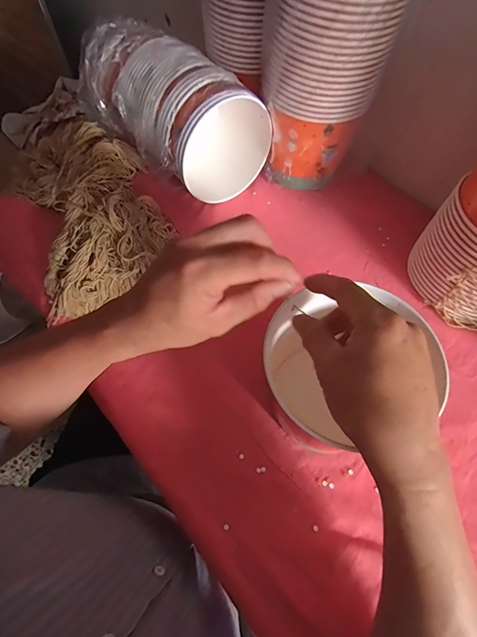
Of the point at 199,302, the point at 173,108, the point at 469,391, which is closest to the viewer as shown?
the point at 199,302

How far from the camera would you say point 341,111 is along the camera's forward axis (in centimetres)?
48.5

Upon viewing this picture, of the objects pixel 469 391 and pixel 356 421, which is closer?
pixel 356 421

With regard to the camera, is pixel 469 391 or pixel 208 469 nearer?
pixel 208 469

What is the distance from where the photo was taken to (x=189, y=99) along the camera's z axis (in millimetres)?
480

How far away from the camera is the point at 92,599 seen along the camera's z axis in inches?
10.74

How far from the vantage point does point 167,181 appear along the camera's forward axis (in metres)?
0.53

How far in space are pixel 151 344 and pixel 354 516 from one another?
0.29 m

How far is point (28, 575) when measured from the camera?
247 millimetres

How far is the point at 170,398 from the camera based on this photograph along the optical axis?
431mm

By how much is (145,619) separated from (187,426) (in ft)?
0.59

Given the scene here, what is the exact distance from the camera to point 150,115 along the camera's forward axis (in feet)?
1.70

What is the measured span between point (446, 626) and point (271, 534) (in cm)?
18.6

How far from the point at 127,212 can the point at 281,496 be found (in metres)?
0.43

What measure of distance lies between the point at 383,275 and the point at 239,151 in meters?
0.30

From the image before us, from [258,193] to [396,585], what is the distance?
55.2cm

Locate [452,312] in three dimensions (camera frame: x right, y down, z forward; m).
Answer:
(0.293, -0.008, 0.470)

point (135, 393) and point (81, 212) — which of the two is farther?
point (81, 212)

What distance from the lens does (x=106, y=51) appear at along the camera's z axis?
569 mm

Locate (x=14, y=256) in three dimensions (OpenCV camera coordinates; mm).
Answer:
(-399, -109, 610)

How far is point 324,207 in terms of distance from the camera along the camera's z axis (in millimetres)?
593

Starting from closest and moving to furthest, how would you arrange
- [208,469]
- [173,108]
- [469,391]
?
1. [208,469]
2. [469,391]
3. [173,108]

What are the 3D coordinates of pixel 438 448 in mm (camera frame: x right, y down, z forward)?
(125, 81, 215)
